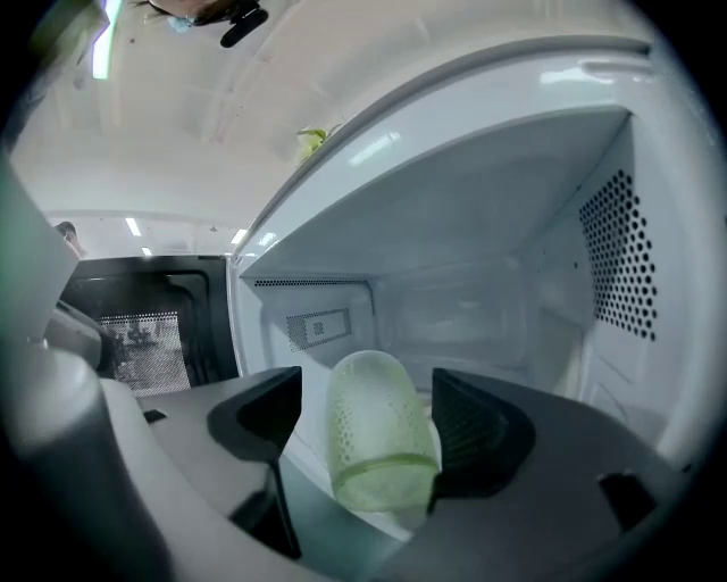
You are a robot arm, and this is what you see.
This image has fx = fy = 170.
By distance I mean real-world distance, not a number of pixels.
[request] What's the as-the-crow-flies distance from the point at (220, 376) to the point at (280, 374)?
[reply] roughly 0.162 m
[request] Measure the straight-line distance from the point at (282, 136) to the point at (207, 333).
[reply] roughly 3.387 m
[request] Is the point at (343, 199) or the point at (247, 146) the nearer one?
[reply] the point at (343, 199)
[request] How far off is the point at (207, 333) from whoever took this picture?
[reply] roughly 0.146 m
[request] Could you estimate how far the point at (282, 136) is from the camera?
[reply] roughly 2.099 m
